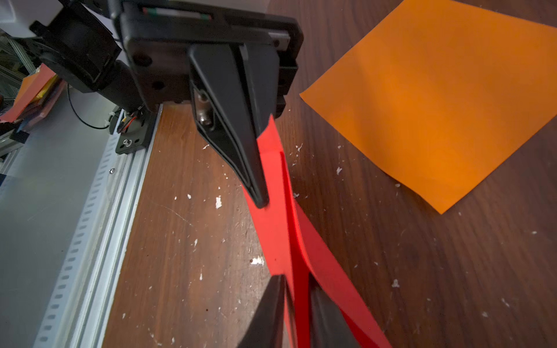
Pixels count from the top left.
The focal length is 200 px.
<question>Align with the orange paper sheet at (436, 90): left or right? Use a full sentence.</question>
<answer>In this image, the orange paper sheet at (436, 90) sits on the gripper's right.</answer>
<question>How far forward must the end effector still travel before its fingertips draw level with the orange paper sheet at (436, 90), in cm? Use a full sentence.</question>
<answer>In the gripper's forward direction, the gap from the tips to the orange paper sheet at (436, 90) measures 14.2 cm.</answer>
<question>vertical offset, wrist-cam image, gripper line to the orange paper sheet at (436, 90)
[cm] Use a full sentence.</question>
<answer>Looking through the wrist camera, the vertical separation between the gripper's forward line and the orange paper sheet at (436, 90) is 7.2 cm up.</answer>
